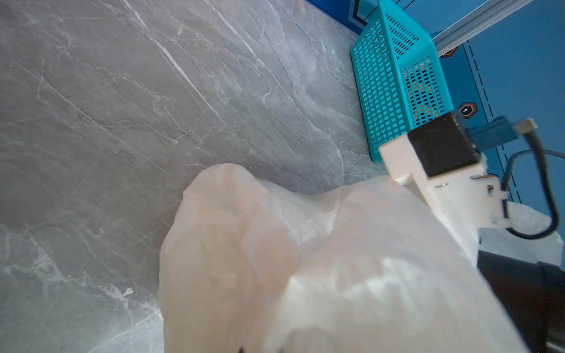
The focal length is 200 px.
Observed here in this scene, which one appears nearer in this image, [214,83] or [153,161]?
[153,161]

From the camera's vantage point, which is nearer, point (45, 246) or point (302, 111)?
point (45, 246)

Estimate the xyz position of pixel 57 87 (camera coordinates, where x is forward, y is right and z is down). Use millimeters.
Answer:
(195, -217, -80)

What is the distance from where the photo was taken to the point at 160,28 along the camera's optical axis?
262 mm

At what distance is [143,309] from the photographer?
0.636 feet

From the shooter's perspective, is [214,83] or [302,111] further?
[302,111]

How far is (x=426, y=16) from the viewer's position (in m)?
0.546

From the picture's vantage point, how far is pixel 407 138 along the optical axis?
0.402 ft

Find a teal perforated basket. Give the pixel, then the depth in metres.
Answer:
[394,88], 0.387 metres

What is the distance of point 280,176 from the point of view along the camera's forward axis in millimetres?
313

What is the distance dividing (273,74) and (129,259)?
0.321m

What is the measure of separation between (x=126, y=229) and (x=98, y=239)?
0.023 m

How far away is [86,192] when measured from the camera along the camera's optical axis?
19.0cm

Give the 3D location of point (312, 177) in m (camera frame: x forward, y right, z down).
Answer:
(0.347, 0.061, 0.006)

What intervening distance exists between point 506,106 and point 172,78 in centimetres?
77.7

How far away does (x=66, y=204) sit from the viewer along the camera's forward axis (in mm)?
181

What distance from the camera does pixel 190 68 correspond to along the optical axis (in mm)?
272

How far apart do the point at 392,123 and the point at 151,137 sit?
1.353 ft
